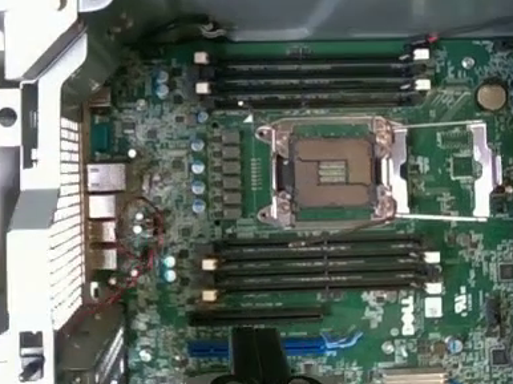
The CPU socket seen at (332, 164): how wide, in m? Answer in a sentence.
To fit around the CPU socket seen at (332, 164), the fingers should spread 0.086 m.

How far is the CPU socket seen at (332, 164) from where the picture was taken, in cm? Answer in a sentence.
The distance between the lens and the CPU socket seen at (332, 164) is 36.0 cm.

